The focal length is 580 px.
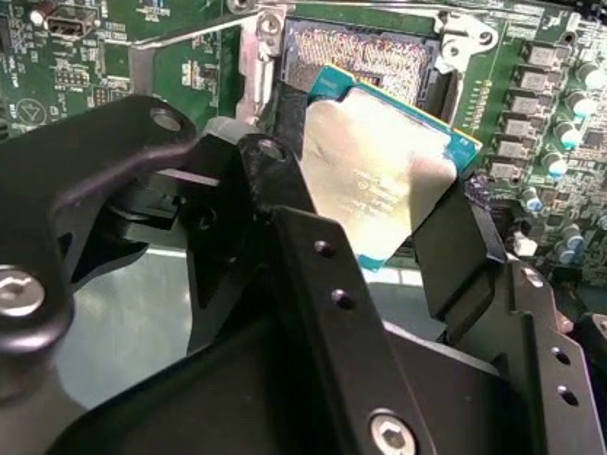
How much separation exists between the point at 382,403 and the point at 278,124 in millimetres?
183

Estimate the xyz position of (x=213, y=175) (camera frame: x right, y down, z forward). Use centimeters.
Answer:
(-1.8, -1.0, 11.3)

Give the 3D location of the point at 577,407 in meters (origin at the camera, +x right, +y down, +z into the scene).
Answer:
(0.039, 0.026, 0.081)

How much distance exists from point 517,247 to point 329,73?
0.160 m

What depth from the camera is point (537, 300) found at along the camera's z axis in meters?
0.105

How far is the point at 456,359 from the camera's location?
3.46 inches

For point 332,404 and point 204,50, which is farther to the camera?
point 204,50

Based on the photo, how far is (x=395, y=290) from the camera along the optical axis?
11.03 inches

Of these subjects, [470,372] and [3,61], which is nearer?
[470,372]

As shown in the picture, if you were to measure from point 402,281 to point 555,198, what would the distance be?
8.2cm

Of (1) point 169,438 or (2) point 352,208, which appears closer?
(1) point 169,438

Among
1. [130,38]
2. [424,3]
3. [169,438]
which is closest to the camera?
[169,438]

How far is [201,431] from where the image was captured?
0.065 metres

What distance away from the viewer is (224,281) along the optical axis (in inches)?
4.11

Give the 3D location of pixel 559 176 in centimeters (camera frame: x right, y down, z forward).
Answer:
(11.4, -2.3, 25.0)

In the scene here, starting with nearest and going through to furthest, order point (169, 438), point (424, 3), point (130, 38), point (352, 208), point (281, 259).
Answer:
point (169, 438)
point (281, 259)
point (352, 208)
point (424, 3)
point (130, 38)

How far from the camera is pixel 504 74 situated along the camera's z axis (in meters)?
0.222

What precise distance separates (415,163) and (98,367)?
0.150m

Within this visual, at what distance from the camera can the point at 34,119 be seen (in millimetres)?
247

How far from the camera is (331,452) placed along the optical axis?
6.2 centimetres

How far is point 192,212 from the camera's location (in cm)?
11.4

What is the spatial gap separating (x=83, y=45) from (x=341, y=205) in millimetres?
139
